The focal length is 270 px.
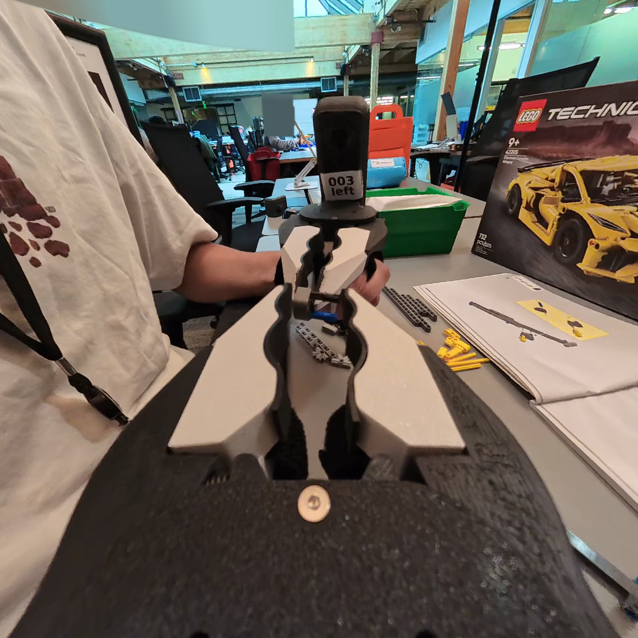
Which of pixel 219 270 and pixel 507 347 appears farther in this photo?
pixel 219 270

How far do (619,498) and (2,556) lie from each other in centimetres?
40.3

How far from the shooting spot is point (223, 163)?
4815 millimetres

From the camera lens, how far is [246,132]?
4069 millimetres

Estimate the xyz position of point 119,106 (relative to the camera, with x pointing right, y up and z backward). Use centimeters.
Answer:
(-43.5, 46.4, -58.3)

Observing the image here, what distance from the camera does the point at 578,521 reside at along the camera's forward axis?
18.6 centimetres

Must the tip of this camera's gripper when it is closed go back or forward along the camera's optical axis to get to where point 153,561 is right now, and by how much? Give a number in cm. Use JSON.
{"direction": "back", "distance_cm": 10.9}

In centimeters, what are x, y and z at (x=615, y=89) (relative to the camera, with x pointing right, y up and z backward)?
(36.8, 28.6, -33.3)

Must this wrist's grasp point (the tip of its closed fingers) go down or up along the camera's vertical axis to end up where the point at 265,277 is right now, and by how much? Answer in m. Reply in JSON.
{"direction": "up", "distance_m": 0.048}

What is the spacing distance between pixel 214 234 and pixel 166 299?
175 millimetres

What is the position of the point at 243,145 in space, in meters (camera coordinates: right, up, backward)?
(-0.799, 1.839, -2.830)

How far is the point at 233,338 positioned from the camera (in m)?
0.10

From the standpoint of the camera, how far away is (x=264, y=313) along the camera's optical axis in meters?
0.11

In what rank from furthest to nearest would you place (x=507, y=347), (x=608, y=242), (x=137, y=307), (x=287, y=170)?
(x=287, y=170), (x=608, y=242), (x=507, y=347), (x=137, y=307)

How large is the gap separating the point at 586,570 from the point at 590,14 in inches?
249.75

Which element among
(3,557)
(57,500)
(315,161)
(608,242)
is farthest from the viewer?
(315,161)

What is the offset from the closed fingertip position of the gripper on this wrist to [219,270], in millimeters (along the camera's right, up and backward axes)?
(-152, 59, -258)

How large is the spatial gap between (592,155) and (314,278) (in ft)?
1.45

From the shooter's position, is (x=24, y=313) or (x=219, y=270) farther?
(x=219, y=270)

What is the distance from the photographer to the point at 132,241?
1.023 feet

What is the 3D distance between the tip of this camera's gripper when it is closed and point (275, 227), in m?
0.74

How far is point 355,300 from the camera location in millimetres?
120

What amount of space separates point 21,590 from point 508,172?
727 millimetres

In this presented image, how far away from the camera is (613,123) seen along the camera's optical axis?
0.34m

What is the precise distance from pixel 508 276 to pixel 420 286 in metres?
0.17

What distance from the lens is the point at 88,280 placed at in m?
0.24

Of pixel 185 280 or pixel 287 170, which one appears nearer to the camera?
pixel 185 280
